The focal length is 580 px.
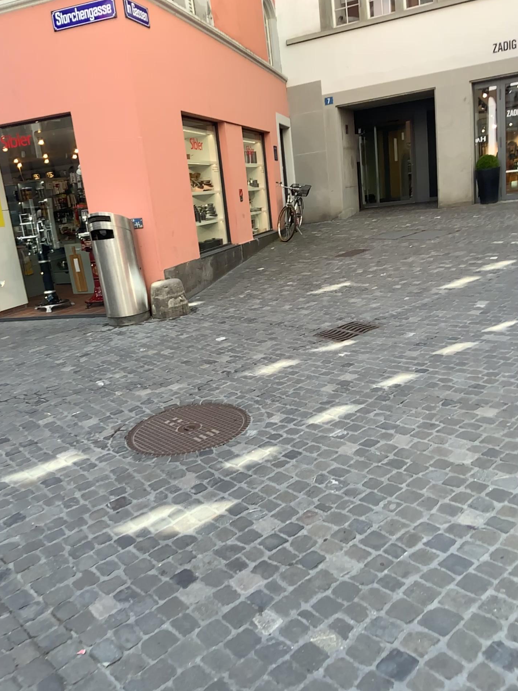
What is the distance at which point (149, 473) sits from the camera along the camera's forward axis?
3001mm

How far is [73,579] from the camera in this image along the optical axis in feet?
7.32

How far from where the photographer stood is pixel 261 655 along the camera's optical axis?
1.74m

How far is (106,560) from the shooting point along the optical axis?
91.2 inches

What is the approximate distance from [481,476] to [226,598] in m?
1.23

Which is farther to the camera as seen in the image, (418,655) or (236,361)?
(236,361)

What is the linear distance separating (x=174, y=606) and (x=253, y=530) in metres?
0.49

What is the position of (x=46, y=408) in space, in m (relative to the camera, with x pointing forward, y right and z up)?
(4.23, -1.55, -0.46)

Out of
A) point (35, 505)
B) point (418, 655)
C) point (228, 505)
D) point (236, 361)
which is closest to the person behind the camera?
point (418, 655)

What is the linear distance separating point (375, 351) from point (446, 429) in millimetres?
1540

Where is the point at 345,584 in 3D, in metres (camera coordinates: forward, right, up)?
(1.98, 0.30, -0.82)

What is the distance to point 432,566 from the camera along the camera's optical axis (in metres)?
2.00

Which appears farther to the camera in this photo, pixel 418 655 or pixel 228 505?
pixel 228 505

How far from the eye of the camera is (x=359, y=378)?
155 inches

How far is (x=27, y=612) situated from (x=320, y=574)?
1.07m

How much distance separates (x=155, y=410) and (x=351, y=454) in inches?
60.0

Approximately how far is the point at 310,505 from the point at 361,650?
0.82 m

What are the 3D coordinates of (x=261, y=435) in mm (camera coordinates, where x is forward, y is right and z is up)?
(3268, 13, -507)

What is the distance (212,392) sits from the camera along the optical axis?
410cm

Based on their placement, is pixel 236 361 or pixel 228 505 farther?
pixel 236 361

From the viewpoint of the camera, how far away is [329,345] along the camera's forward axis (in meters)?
4.78

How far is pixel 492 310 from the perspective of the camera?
4.94m

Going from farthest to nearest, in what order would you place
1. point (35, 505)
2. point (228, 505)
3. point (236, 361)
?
point (236, 361) → point (35, 505) → point (228, 505)
